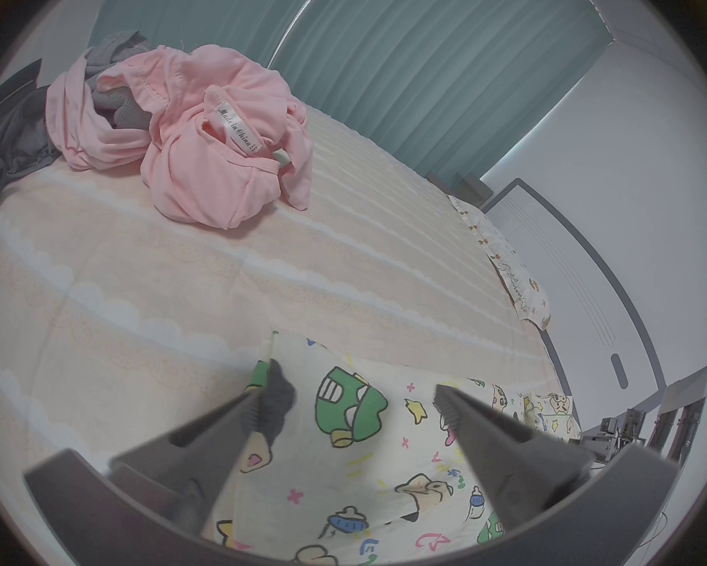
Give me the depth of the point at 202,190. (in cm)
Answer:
Depth: 11.8 centimeters.
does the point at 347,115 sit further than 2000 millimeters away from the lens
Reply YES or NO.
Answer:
NO
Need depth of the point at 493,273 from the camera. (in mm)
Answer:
Close to 659 millimeters.
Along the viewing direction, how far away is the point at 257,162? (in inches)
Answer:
Looks like 5.8 inches.
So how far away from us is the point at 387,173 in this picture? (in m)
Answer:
Maybe 0.603 meters.
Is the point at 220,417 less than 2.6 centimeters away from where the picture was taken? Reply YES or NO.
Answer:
NO
